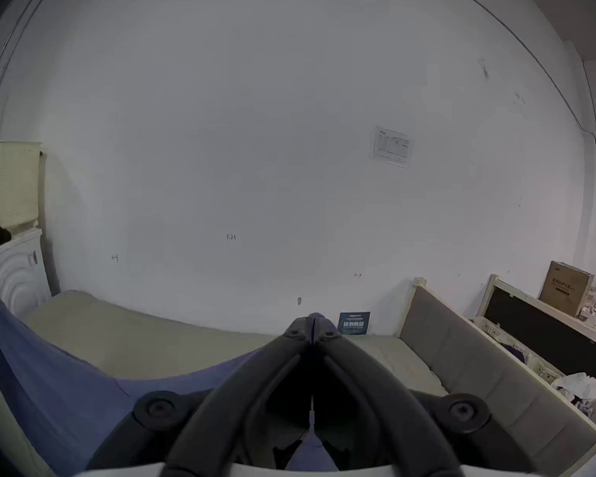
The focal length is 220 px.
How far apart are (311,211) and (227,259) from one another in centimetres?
42.8

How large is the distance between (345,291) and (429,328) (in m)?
0.450

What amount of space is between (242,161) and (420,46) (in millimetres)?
1157

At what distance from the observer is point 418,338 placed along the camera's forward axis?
0.896 m

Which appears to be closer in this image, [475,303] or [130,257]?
[130,257]

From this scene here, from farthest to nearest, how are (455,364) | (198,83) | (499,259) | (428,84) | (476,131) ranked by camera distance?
1. (499,259)
2. (476,131)
3. (428,84)
4. (198,83)
5. (455,364)

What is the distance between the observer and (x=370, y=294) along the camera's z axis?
107.1 centimetres

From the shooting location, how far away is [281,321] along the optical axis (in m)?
1.055

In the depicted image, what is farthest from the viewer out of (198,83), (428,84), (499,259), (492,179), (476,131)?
(499,259)

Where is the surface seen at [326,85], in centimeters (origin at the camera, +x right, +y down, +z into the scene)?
(11.5, -66.9, 80.4)

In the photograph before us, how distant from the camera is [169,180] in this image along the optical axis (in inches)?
33.09

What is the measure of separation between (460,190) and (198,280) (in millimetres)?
1448

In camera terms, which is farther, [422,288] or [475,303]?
[475,303]

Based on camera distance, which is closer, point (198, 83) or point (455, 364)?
point (455, 364)

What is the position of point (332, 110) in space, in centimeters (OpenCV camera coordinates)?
(14.2, -55.4, 83.7)

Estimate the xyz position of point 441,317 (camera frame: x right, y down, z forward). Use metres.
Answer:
(0.618, 0.357, 0.789)

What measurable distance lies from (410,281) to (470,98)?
3.815ft

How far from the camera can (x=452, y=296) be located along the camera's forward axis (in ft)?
3.803

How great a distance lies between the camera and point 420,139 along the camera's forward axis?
2.953ft

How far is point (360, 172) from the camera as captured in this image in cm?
91.8

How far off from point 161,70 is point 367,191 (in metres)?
1.152

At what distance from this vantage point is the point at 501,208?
1.055m

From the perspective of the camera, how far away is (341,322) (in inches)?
43.10
